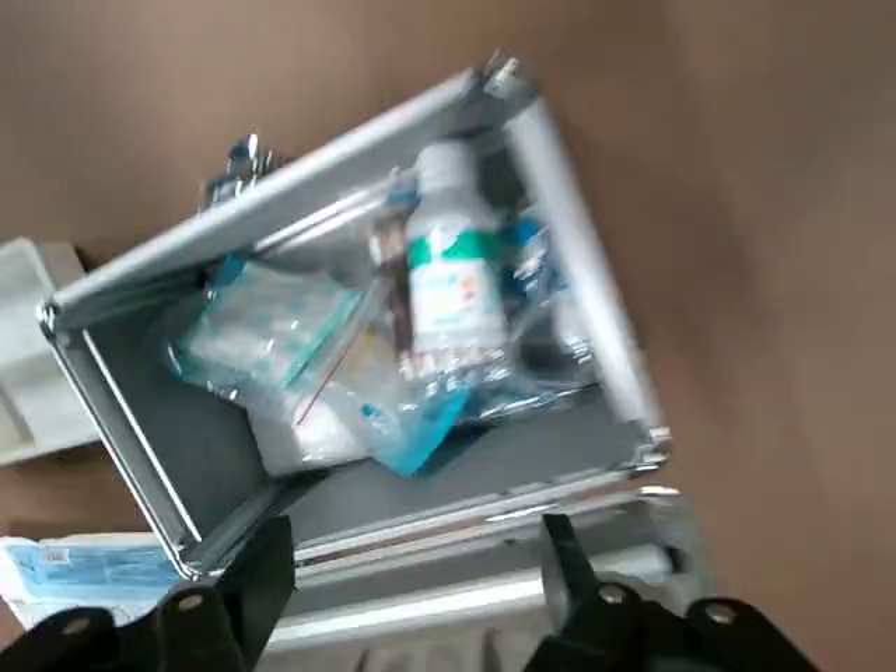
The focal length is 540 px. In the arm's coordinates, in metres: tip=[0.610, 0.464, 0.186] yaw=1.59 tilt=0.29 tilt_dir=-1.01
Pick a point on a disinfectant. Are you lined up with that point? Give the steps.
Disinfectant: pixel (448, 273)
Where the gripper would land: (498, 378)
Error right in the image ≈ -0.019 m
Error up in the image ≈ 0.057 m
Image right, in the arm's axes = (cos(yaw), sin(yaw)) = (cos(1.59), sin(1.59)) = (-0.019, 1.000)
Image up, in the arm's axes = (-sin(yaw), cos(yaw)) = (-1.000, -0.019)
Move = error right × image right + error up × image up = -0.019 × (-0.019, 1.000) + 0.057 × (-1.000, -0.019) = (-0.057, -0.020) m
Target = tip + move = (0.610, 0.464) + (-0.057, -0.020) = (0.553, 0.444) m
Distance to move = √((-0.057)² + (-0.020)²) = 0.060 m
Lined up (within 0.02 m)? 0.060 ≥ 0.02, so no
